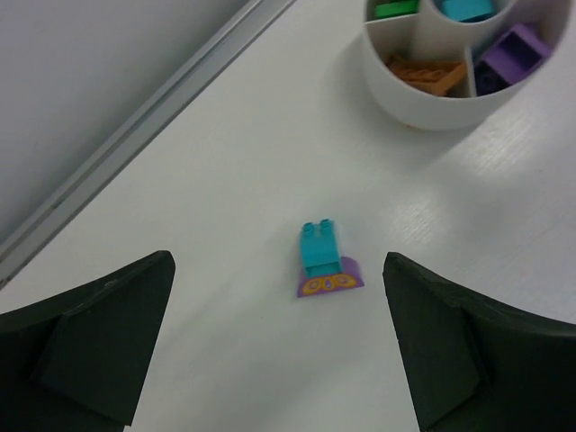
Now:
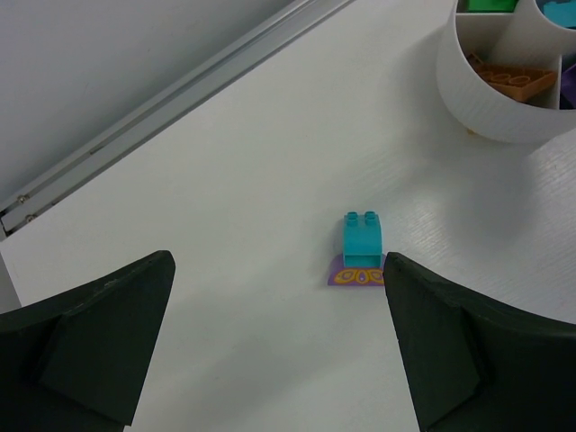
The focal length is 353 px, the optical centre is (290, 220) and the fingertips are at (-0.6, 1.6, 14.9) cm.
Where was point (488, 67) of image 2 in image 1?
[409, 65]
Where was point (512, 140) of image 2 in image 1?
[446, 128]
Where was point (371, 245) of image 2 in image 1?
[329, 252]
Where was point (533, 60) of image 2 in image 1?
[446, 53]
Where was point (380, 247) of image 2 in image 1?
[337, 254]
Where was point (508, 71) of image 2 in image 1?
[427, 66]
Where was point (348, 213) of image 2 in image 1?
[304, 225]
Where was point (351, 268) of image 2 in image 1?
[316, 277]
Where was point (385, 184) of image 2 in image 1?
[335, 189]
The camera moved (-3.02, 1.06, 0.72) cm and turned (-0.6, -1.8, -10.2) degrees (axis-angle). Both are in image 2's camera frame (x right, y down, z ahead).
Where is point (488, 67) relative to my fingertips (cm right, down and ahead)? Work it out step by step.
In image 1: (409, 65)
Lens distortion: small
Without the rotation = (409, 65) rotated by (0.6, 1.8, 10.2) degrees = (448, 84)
Parallax in x = 448 - 488 = -40 px
Pixels from centre = 448 - 290 = 158 px
Depth = (focal length × move right - pixels from centre × move ahead) / parallax = (353 × (-3.02) - 158 × 0.72) / (-40) = (-1066.06 - 113.76) / (-40) = -1179.82 / (-40) = 29.5 cm
Right of the camera ≈ 16.8 cm
Down from the camera ≈ -13.0 cm
Offset = (right, down, depth) - fingertips = (16.8, -13.0, 29.5) - (-0.6, 1.6, 14.9) = (17.4, -14.6, 14.6) cm
Between the fingers? no
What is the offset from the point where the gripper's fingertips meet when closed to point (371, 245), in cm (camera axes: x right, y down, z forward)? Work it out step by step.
In image 1: (329, 252)
Lens distortion: small
Without the rotation = (329, 252) rotated by (0.6, 1.8, 10.2) degrees = (334, 256)
Parallax in x = 334 - 371 = -37 px
Pixels from centre = 334 - 290 = 44 px
Depth = (focal length × move right - pixels from centre × move ahead) / parallax = (353 × (-3.02) - 44 × 0.72) / (-37) = (-1066.06 - 31.68) / (-37) = -1097.74 / (-37) = 29.7 cm
Right of the camera = (x - centre x) × depth / focal length = (371 - 290) × 29.7 / 353 = 6.8 cm
Down from the camera = (y - centre y) × depth / focal length = (245 - 220) × 29.7 / 353 = 2.1 cm
Offset = (right, down, depth) - fingertips = (6.8, 2.1, 29.7) - (-0.6, 1.6, 14.9) = (7.4, 0.5, 14.8) cm
Between the fingers? no
